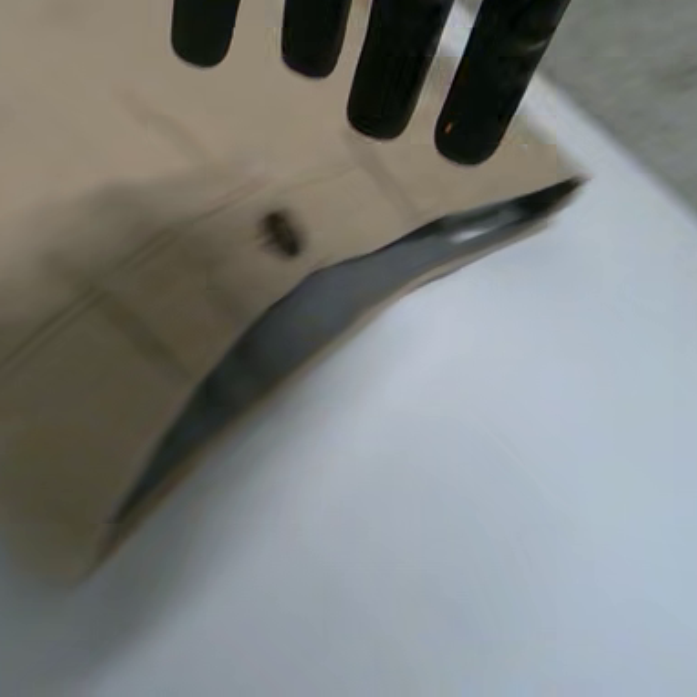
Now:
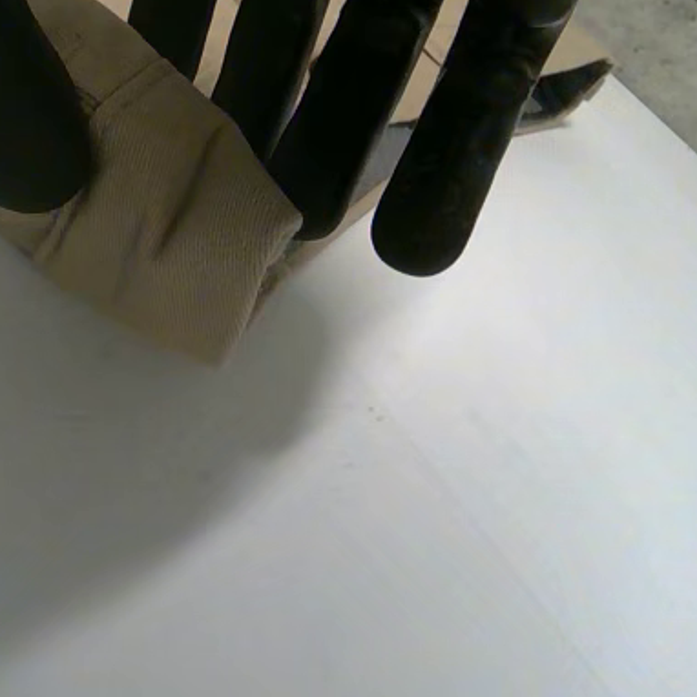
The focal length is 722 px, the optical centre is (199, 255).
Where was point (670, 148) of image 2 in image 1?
[666, 218]
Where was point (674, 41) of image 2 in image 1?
[668, 109]
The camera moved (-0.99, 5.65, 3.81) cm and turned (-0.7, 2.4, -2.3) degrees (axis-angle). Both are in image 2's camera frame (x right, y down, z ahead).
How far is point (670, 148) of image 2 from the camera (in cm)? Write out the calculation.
Match in image 1: (666, 218)
Lens distortion: small
With the camera's turn undone = (666, 218) rotated by (0.7, -2.4, 2.3) degrees = (626, 228)
Disparity in y = 228 - 148 = 80 px
Pixels from centre = 228 - 255 = -27 px
Depth = (focal length * move down - pixels from centre * move ahead) / disparity = (722 * 5.65 - (-27) * 3.81) / 80 = (4079.3 - (-102.87)) / 80 = 4182.17 / 80 = 52.3 cm
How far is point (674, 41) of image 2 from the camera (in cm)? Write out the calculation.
Match in image 1: (668, 109)
Lens distortion: small
With the camera's turn undone = (668, 109) rotated by (0.7, -2.4, 2.3) degrees = (633, 122)
Disparity in y = 122 - 41 = 81 px
Pixels from centre = 122 - 255 = -133 px
Depth = (focal length * move down - pixels from centre * move ahead) / disparity = (722 * 5.65 - (-133) * 3.81) / 81 = (4079.3 - (-506.73)) / 81 = 4586.03 / 81 = 56.6 cm
